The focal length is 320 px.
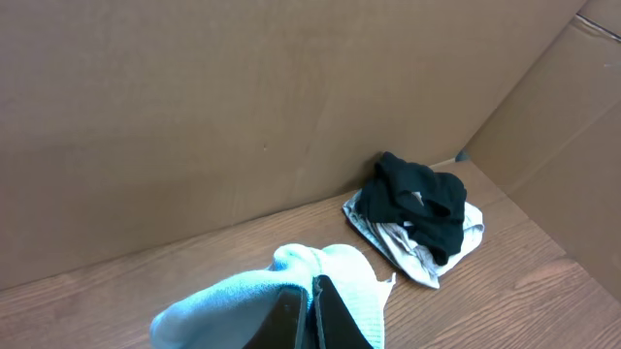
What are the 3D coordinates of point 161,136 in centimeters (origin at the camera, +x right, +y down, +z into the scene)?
(-19.6, -5.1, 40.9)

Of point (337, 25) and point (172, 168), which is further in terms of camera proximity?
point (172, 168)

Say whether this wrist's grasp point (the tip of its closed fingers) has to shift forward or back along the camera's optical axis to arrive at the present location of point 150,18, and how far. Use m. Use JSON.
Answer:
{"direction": "forward", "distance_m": 0.198}

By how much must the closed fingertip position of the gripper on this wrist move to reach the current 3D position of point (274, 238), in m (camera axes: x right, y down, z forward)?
(-0.082, 0.107, 0.599)

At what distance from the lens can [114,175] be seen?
0.42 meters

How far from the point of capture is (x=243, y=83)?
405mm

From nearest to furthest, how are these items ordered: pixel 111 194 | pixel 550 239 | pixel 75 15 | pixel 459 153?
pixel 75 15 < pixel 111 194 < pixel 550 239 < pixel 459 153

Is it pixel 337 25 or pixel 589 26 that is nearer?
pixel 337 25

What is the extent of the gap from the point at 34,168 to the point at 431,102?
2.257 ft

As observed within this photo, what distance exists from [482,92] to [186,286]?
2.639ft

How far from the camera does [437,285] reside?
0.68 meters

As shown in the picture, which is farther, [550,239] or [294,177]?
[550,239]

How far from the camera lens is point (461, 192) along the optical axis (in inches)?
27.97

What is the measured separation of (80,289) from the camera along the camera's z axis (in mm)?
539

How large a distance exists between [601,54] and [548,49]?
0.349ft

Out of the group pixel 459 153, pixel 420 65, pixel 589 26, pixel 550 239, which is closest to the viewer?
pixel 420 65

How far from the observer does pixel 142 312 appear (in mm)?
537

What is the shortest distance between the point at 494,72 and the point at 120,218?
0.83m

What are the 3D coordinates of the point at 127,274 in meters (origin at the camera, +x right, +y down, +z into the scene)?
(-0.337, 0.183, 0.573)

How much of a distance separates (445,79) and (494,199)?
1.590ft

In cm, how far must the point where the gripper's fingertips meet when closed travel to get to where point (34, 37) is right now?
32.3

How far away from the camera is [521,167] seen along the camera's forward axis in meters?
0.91

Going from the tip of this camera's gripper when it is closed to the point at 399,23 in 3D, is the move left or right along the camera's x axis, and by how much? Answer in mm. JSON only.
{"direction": "right", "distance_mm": 130}

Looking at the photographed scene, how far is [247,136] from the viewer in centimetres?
49.1

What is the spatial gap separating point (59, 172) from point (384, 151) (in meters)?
0.63

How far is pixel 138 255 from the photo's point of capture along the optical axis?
0.60 metres

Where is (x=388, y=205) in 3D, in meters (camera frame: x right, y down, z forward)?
(0.161, 0.063, 0.662)
